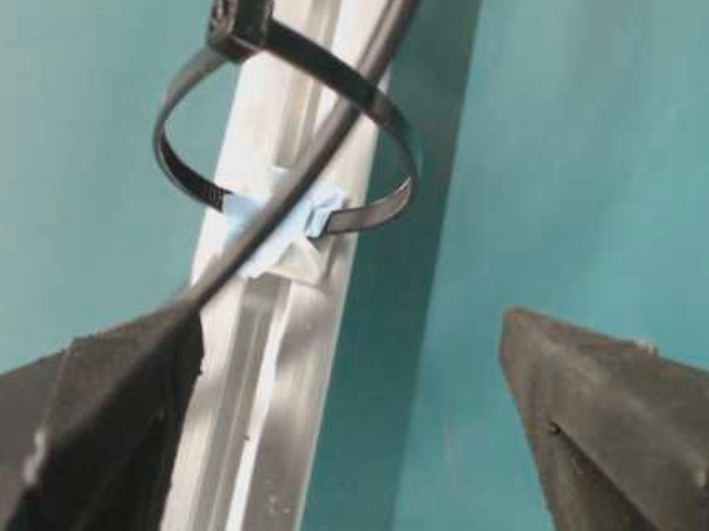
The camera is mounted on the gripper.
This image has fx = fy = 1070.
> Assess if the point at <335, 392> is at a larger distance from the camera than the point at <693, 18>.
no
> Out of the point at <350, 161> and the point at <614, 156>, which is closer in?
The nearer one is the point at <350, 161>.
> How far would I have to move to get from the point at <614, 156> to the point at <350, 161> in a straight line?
~7 centimetres
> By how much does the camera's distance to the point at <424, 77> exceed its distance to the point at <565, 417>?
by 12 centimetres
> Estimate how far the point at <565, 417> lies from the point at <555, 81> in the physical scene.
About 15 centimetres.
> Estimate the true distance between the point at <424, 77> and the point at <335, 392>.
Around 8 centimetres, point to point.
